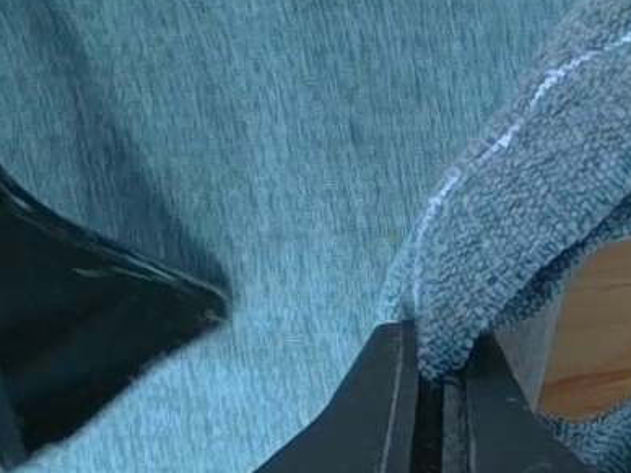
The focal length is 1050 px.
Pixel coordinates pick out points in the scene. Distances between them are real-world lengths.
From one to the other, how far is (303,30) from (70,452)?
0.167 m

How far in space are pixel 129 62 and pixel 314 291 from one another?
0.282 ft

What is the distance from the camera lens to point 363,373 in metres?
0.122

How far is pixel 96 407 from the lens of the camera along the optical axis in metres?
0.289

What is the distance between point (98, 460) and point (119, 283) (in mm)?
97

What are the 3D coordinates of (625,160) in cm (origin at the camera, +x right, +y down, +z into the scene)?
(4.0, -1.0, 13.0)

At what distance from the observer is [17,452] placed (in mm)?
258

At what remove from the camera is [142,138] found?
0.317 m

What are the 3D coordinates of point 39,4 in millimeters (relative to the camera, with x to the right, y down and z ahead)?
(-79, -68, 313)

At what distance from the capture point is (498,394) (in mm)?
111

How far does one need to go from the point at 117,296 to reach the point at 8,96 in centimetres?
7.8

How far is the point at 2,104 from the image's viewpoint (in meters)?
0.328

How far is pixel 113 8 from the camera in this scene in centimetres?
30.6

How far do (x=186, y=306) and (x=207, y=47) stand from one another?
74 mm

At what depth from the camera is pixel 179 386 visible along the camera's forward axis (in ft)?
1.120

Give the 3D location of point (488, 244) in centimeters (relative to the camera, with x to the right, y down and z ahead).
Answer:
(2.2, 0.1, 12.8)

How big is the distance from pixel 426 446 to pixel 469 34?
191 millimetres

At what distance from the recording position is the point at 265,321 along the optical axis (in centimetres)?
32.4
